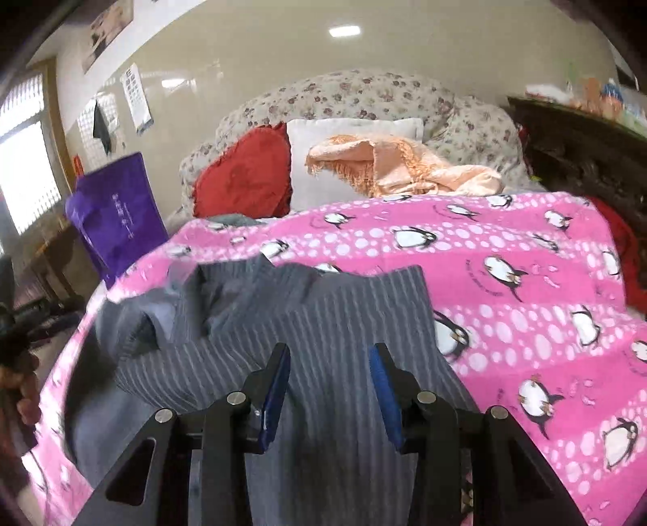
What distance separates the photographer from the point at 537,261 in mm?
215

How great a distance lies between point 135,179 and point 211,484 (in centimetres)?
76.8

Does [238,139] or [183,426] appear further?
[238,139]

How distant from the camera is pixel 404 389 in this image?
8.3cm

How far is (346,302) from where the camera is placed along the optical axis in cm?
19.8

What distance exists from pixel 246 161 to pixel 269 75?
45.6cm

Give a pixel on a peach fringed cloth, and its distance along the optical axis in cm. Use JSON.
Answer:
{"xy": [404, 166], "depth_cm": 50.6}

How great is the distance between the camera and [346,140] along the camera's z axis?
20.99 inches

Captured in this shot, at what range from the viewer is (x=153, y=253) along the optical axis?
376mm

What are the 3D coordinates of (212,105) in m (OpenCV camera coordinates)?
(-0.533, -0.847, 0.851)

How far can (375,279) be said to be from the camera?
20.7 cm

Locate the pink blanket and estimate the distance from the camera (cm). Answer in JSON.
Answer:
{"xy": [506, 283], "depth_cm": 21.0}

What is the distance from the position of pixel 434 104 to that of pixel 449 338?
75.8 cm

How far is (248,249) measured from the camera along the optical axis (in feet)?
1.248

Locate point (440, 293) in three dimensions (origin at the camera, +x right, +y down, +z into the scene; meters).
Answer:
(0.111, 0.007, 0.223)

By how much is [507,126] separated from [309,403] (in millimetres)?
928

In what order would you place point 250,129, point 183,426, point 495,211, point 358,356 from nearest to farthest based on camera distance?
point 183,426 → point 358,356 → point 495,211 → point 250,129

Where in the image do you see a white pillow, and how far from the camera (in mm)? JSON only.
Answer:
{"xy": [315, 191], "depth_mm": 633}

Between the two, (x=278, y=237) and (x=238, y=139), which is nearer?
(x=278, y=237)

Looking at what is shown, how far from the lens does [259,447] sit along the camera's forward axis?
0.065 metres
